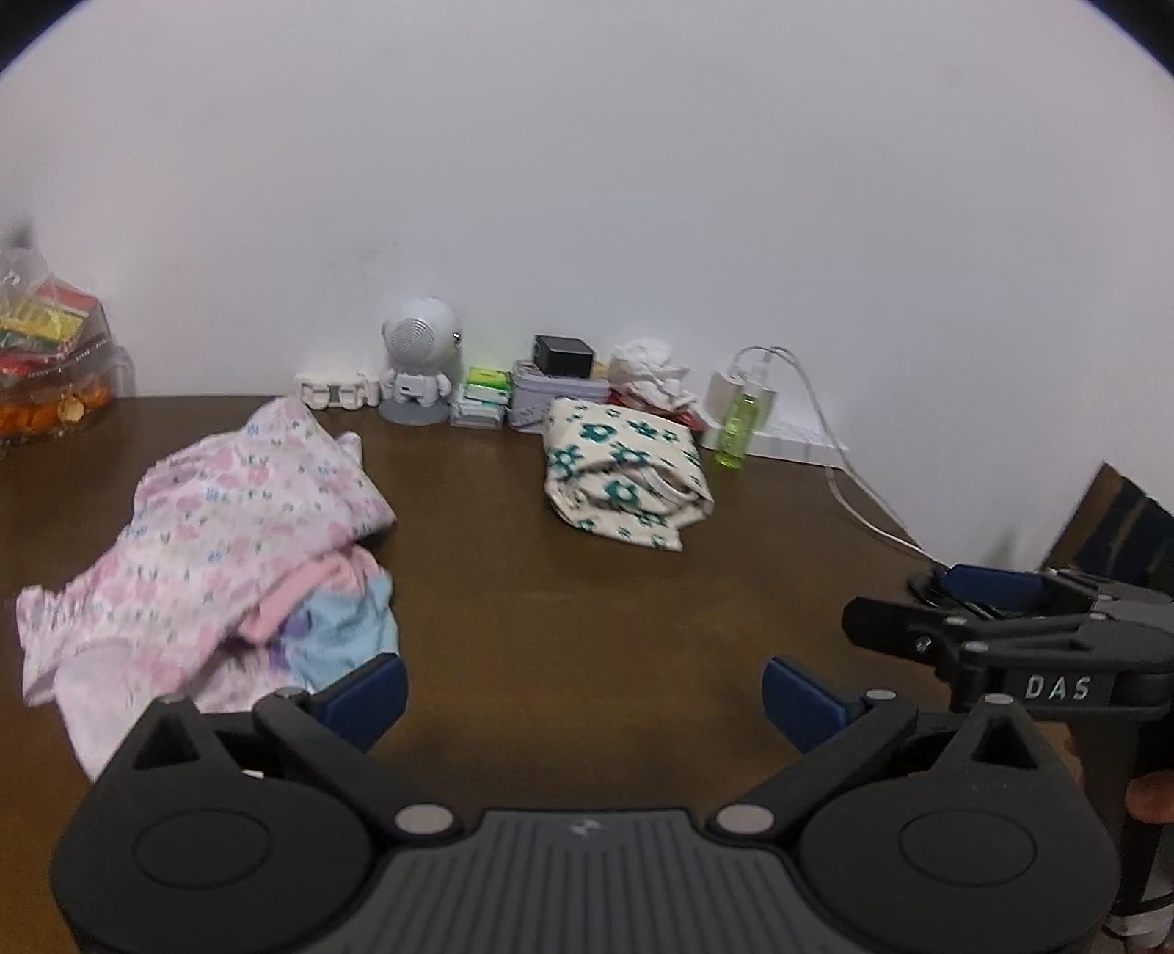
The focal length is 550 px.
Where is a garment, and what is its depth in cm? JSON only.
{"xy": [625, 475], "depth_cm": 44.0}
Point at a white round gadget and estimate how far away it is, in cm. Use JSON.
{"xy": [422, 339], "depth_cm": 51.3}
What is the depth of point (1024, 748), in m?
0.062
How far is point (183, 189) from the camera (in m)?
0.409
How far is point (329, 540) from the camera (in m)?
0.299
